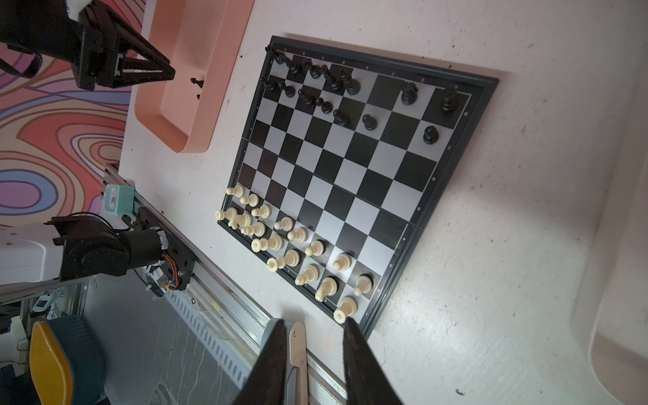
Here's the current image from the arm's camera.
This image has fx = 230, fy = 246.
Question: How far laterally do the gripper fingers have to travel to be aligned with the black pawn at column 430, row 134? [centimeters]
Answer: Around 10.4 centimeters to the right.

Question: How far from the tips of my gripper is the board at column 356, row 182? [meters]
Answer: That's about 0.162 meters.

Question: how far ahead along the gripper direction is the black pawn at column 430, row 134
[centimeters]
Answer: That'd be 13.6 centimeters.

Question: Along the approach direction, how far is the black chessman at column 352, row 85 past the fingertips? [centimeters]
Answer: It's 18.9 centimeters.

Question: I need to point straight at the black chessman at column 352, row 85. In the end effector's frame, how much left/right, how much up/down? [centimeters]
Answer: It's 4.3 centimeters to the right and 8.3 centimeters up.

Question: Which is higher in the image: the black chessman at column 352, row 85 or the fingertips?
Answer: The black chessman at column 352, row 85 is higher in the image.

